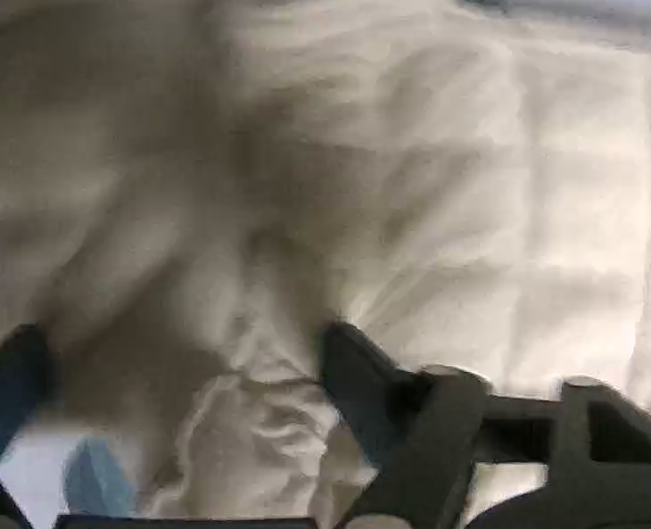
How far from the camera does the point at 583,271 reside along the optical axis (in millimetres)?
175

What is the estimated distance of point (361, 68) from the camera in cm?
17.8

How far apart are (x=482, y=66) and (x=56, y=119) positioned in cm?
11.9

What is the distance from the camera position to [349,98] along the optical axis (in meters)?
0.175

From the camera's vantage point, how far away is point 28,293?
0.155 m

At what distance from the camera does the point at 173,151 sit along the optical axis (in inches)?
6.48

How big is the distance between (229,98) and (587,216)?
0.103 metres

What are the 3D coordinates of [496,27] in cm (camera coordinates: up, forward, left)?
(6.9, 18.8, -5.4)

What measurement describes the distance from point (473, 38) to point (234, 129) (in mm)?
76

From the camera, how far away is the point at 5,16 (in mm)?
166

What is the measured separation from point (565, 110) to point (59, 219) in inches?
5.52

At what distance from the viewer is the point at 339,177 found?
0.562ft

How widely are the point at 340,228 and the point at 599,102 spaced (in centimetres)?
8.5

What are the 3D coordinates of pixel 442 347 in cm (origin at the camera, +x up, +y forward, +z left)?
(-2.1, 16.8, -3.0)

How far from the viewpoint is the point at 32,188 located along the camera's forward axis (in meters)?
0.157

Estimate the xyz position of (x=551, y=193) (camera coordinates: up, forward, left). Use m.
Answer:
(0.018, 0.174, -0.062)

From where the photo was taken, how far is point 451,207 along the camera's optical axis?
0.559 ft
